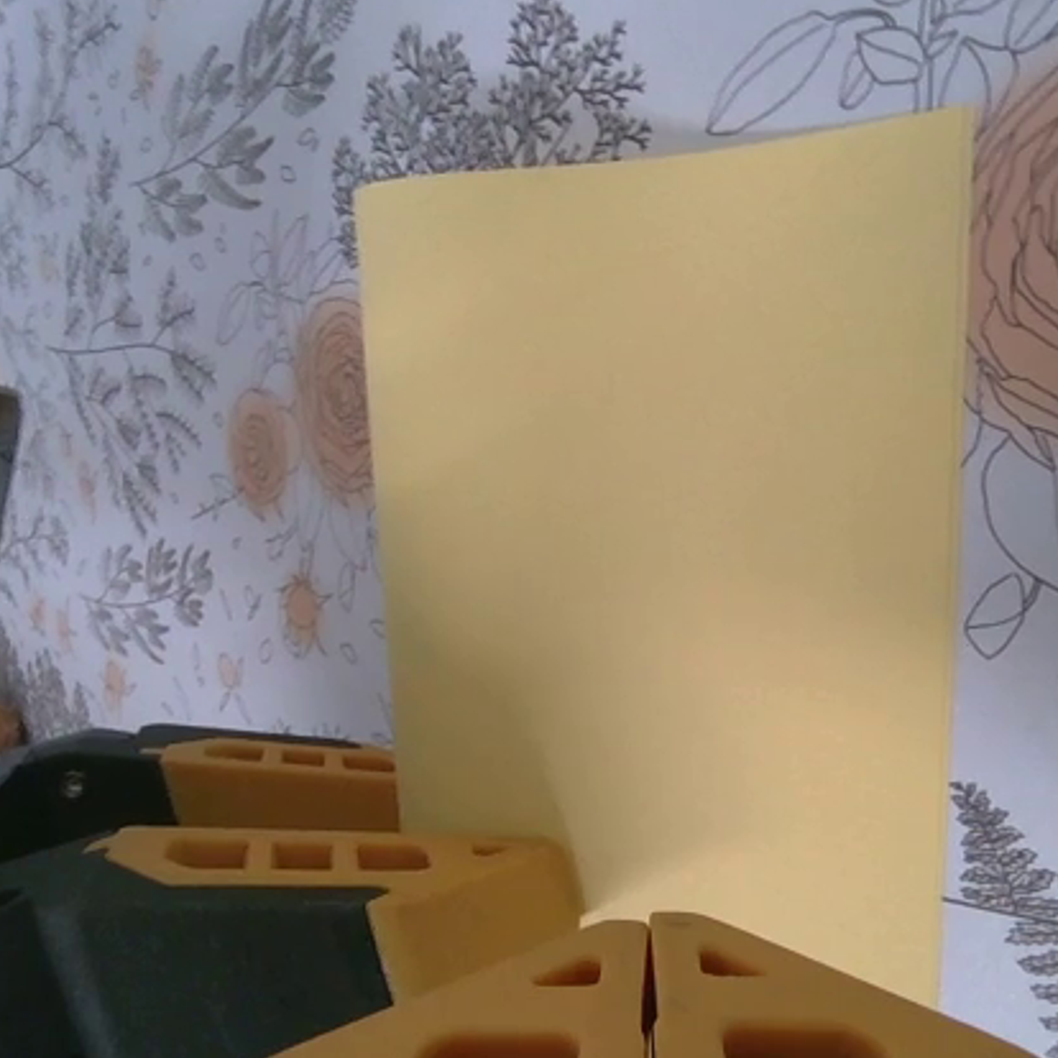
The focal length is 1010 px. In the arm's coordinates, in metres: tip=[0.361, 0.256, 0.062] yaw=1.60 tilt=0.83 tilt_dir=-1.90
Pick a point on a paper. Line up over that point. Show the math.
Paper: at (668, 379)
Spot straight below the gripper: (913, 822)
Offset right in the image ≈ -0.036 m
Offset up in the image ≈ 0.054 m
Image right, in the arm's axes = (cos(yaw), sin(yaw)) = (cos(1.60), sin(1.60)) = (-0.029, 1.000)
Image up, in the arm's axes = (-sin(yaw), cos(yaw)) = (-1.000, -0.029)
Move = offset right × image right + offset up × image up = -0.036 × (-0.029, 1.000) + 0.054 × (-1.000, -0.029) = (-0.053, -0.038) m
New position = tip + move = (0.361, 0.256) + (-0.053, -0.038) = (0.308, 0.218) m
Distance to move = √((-0.053)² + (-0.038)²) = 0.065 m
Already lined up (within 0.02 m)? 0.065 ≥ 0.02, so no
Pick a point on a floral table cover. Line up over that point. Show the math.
Floral table cover: at (88, 200)
Spot straight below the gripper: (913, 822)
Offset right in the image ≈ -0.255 m
Offset up in the image ≈ 0.106 m
Image right, in the arm's axes = (cos(yaw), sin(yaw)) = (cos(1.60), sin(1.60)) = (-0.029, 1.000)
Image up, in the arm's axes = (-sin(yaw), cos(yaw)) = (-1.000, -0.029)
Move = offset right × image right + offset up × image up = -0.255 × (-0.029, 1.000) + 0.106 × (-1.000, -0.029) = (-0.099, -0.258) m
New position = tip + move = (0.361, 0.256) + (-0.099, -0.258) = (0.262, -0.002) m
Distance to move = √((-0.099)² + (-0.258)²) = 0.276 m
Already lined up (within 0.02 m)? 0.276 ≥ 0.02, so no
